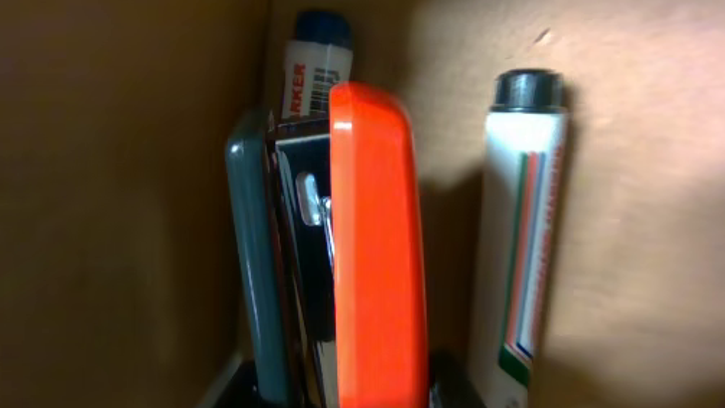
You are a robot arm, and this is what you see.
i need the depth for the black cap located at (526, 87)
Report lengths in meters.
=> 0.097
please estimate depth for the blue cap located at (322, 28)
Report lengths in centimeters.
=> 10.7
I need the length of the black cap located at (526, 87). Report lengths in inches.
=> 0.5
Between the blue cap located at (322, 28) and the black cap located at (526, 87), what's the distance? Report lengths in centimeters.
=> 4.7
